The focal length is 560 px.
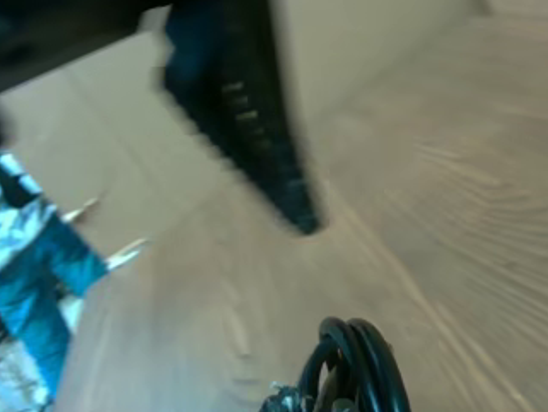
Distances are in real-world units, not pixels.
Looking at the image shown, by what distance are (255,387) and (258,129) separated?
367 millimetres

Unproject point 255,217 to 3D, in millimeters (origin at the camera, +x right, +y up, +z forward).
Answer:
(-24, -17, 774)

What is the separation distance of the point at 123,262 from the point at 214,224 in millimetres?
212

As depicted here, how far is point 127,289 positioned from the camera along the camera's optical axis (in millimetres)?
853

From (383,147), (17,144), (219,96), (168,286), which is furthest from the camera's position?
(17,144)

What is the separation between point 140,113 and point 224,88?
2.474 ft

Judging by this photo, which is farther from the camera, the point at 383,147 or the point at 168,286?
the point at 168,286

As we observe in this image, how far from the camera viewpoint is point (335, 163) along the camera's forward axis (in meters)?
0.755

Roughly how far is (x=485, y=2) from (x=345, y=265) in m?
0.599

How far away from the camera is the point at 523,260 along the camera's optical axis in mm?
399

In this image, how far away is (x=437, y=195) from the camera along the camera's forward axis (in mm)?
540

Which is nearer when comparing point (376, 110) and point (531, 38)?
point (531, 38)

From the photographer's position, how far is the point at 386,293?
467 mm

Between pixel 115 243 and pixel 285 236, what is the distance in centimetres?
39.9

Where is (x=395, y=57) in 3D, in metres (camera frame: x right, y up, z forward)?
(0.207, 0.252, 0.935)

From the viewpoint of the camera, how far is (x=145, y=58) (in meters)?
0.867

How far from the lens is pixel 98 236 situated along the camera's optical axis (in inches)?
37.32

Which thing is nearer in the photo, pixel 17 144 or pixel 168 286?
pixel 168 286

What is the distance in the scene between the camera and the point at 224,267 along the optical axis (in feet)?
2.305

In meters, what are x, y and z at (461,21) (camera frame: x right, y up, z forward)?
(0.321, 0.315, 0.929)

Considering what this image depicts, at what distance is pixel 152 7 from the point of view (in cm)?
15.0

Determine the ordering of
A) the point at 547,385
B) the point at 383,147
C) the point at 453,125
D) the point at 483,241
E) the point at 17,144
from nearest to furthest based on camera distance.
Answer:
the point at 547,385 < the point at 483,241 < the point at 453,125 < the point at 383,147 < the point at 17,144

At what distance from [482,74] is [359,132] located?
185 millimetres
